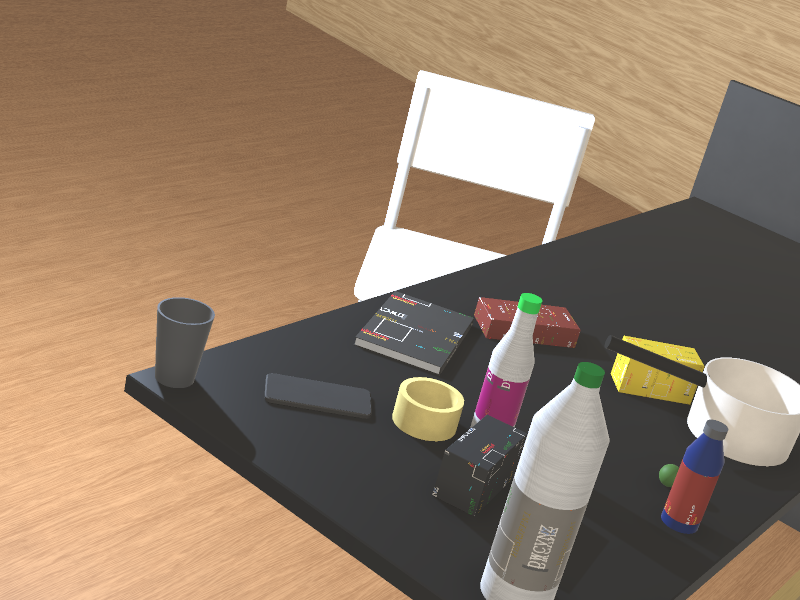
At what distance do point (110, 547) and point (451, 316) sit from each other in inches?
34.12

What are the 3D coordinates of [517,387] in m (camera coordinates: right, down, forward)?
(0.162, 0.121, 1.725)

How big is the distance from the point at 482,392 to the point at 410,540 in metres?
0.294

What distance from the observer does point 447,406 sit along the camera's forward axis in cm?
181.1

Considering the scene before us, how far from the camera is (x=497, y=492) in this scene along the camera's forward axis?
5.472ft

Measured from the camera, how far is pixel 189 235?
384.7 centimetres

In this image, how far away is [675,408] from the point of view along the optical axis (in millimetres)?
2020

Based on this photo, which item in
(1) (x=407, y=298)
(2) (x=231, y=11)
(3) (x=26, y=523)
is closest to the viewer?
(1) (x=407, y=298)

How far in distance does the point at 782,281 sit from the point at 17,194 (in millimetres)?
2318

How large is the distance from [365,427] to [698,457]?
454mm

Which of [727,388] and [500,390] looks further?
[727,388]

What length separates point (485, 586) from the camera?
1.465m

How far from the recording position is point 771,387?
201.7cm

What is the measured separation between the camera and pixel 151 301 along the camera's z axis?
133.93 inches

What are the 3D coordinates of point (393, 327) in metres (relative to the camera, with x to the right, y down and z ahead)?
(-0.010, 0.044, 2.016)

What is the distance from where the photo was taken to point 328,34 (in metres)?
6.507

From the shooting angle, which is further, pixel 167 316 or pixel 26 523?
pixel 26 523
